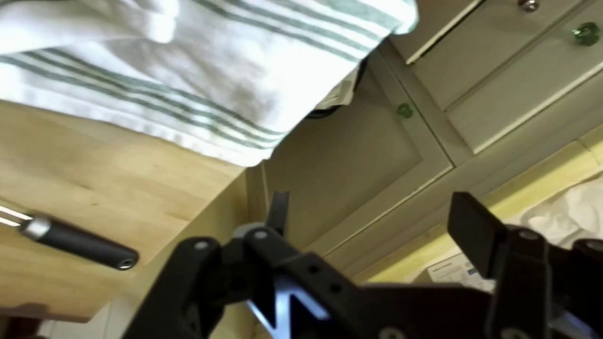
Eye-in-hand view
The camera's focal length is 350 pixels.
What's the depth of the black handle in this frame? Use centimeters. Round it.
Answer:
40
I'm about to grab the black handle. How wide is it? Use centimeters. Round it.
Answer:
3
